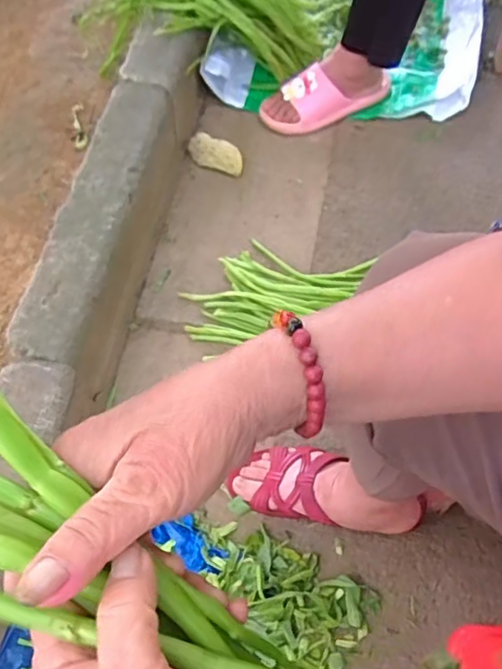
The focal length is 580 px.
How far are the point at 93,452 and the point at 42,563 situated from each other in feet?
0.170

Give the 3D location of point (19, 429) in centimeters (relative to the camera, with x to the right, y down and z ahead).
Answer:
(-9.4, 3.9, 23.1)

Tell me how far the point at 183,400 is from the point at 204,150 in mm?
853

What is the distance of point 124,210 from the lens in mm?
840

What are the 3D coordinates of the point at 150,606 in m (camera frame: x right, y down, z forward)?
(-0.038, 0.101, 0.203)

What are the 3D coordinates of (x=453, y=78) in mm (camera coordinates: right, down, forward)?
(348, -429, 1091)

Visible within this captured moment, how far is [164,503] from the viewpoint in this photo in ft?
0.720

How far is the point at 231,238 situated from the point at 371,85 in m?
0.379

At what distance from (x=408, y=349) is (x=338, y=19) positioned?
3.708 ft

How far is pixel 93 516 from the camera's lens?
0.210 metres

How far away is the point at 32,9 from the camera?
1.217 metres

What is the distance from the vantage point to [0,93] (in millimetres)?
1104

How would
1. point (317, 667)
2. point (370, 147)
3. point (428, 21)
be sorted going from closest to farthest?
point (317, 667) < point (370, 147) < point (428, 21)

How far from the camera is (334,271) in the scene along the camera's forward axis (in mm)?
929

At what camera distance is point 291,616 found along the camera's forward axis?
0.642 meters

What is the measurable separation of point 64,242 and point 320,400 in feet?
2.034

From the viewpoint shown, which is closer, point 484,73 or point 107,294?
point 107,294

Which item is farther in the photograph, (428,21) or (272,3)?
(428,21)

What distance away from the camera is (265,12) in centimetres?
105.5

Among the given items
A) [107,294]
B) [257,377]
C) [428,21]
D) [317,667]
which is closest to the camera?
[257,377]

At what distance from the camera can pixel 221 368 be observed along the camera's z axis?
0.246 meters

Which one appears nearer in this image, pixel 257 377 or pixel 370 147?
pixel 257 377

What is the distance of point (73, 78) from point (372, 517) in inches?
36.66
